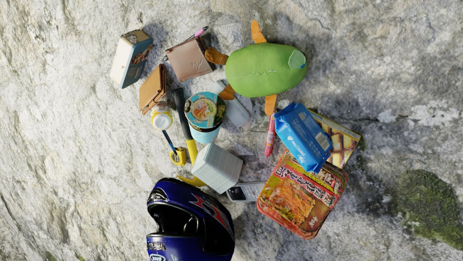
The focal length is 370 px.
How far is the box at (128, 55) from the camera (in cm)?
109.3
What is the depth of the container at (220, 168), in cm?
104.7
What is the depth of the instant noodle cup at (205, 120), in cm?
100.4
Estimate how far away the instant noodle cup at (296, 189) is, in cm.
91.7
